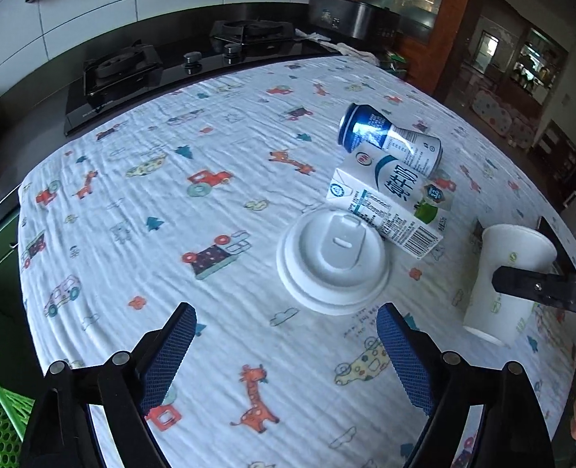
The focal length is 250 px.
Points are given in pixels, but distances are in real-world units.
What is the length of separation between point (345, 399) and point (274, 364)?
2.19 inches

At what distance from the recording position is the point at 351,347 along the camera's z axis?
16.4 cm

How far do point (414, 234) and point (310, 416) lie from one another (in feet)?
0.525

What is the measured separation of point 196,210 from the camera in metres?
0.216

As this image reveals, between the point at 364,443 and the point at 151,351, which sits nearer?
the point at 151,351

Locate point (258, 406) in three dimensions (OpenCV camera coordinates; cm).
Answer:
(-1.9, 11.2, 13.6)

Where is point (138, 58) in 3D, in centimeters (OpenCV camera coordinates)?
(-36.1, -42.6, 42.1)

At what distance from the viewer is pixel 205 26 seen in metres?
0.651

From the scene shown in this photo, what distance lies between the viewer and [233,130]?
0.944 ft

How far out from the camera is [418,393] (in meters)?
0.063

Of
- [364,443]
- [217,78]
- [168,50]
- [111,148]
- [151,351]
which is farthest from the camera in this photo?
[168,50]

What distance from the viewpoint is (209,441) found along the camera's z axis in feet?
0.384

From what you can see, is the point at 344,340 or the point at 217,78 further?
the point at 217,78

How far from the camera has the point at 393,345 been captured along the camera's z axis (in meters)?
0.091

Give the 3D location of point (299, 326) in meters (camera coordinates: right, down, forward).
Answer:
(0.008, 0.065, 0.170)

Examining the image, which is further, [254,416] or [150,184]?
[150,184]

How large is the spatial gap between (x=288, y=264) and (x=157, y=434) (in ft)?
0.524

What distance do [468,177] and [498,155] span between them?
198 millimetres

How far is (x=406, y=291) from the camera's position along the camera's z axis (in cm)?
19.2

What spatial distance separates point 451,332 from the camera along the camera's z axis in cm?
17.3

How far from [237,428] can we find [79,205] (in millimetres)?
264

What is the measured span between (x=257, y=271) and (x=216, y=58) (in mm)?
573

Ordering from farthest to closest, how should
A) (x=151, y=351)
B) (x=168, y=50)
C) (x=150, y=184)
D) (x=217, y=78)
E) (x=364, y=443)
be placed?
(x=168, y=50)
(x=217, y=78)
(x=150, y=184)
(x=364, y=443)
(x=151, y=351)
